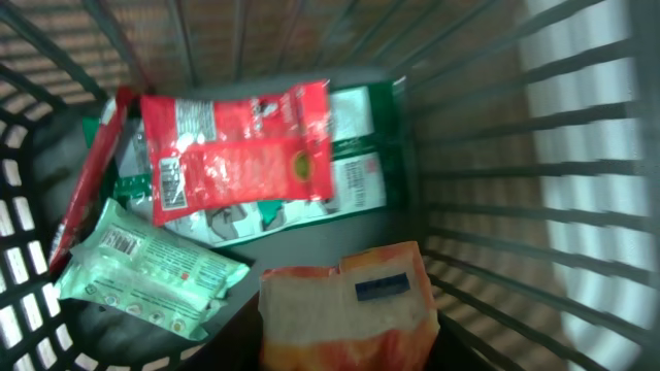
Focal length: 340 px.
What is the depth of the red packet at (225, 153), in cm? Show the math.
Actual size ≈ 16.2 cm
Edges: (150, 161), (330, 142)
Size in the image = √((330 - 150)² + (161 - 142)²) = 181 px
Depth = focal length · actual size / size in the image = 340 · 16.2 / 181 = 30.4 cm
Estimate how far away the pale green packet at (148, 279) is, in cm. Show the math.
Actual size ≈ 12.8 cm
Edges: (78, 245), (216, 313)
Size in the image = √((216 - 78)² + (313 - 245)²) = 154 px
Depth = focal length · actual size / size in the image = 340 · 12.8 / 154 = 28.3 cm
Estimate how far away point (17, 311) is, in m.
0.229
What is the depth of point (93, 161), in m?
0.267
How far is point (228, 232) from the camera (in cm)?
32.1
